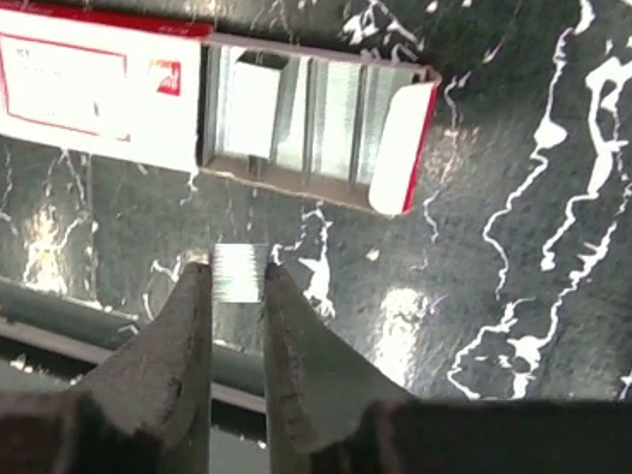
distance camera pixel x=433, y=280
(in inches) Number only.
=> 8.0
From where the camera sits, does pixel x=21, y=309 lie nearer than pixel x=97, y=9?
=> No.
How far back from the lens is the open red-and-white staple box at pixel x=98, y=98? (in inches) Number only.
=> 7.1
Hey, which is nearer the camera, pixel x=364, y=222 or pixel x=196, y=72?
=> pixel x=196, y=72
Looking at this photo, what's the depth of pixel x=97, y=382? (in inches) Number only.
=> 3.3
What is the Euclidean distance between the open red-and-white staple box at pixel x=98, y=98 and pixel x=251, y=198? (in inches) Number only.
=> 2.1
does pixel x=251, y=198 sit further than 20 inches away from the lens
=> No.
